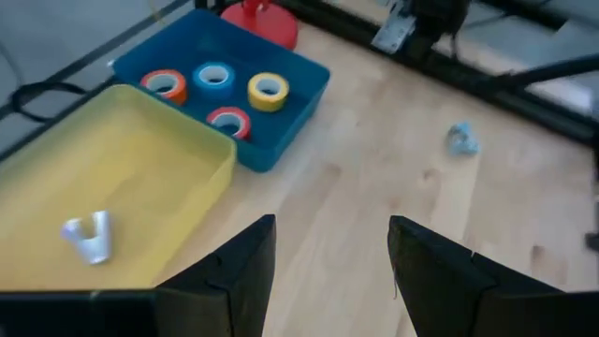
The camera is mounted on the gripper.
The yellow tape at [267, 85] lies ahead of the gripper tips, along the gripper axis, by forty centimetres.
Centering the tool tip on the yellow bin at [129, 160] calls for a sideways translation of twenty-four centimetres left.
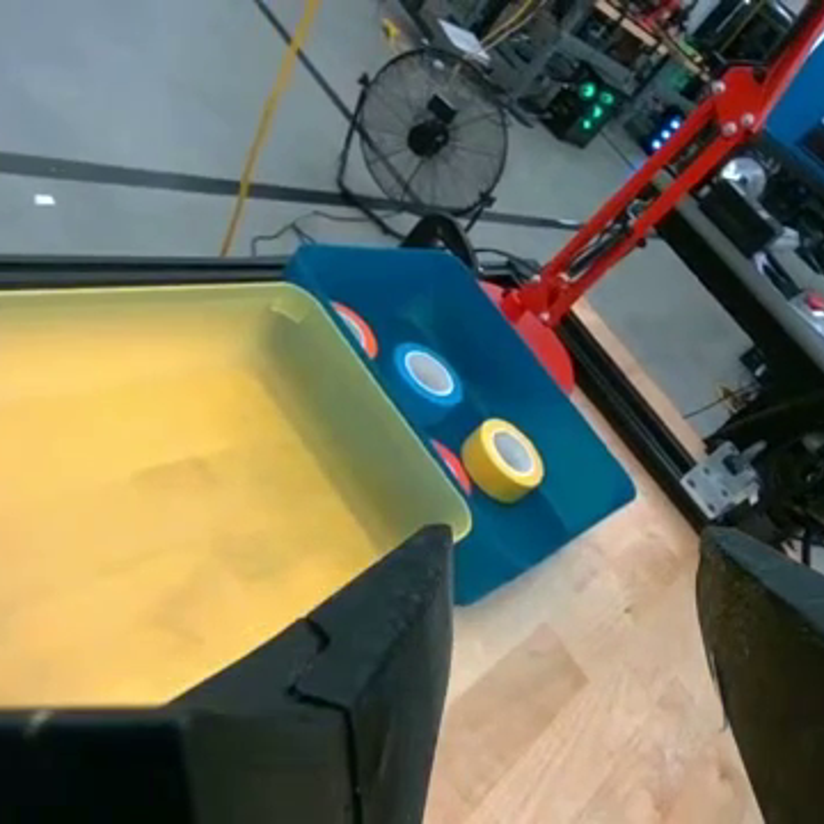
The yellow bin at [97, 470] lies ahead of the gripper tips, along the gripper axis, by twenty-three centimetres.
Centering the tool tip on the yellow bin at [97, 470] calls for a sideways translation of twenty-one centimetres left.
